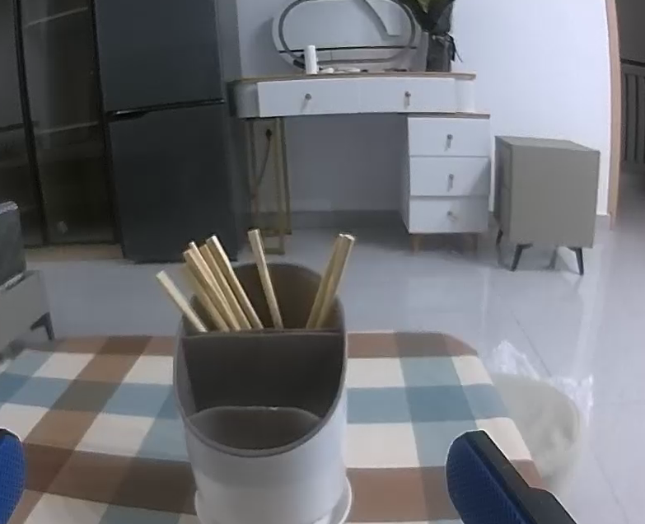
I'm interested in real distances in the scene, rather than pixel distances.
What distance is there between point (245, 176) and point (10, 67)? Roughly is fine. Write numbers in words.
One hundred nineteen centimetres
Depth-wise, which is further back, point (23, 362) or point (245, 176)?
Point (245, 176)
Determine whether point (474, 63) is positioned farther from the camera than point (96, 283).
Yes
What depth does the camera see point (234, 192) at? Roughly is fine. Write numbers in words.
One hundred ninety-six centimetres
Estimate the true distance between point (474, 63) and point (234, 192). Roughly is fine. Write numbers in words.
One hundred twenty-four centimetres
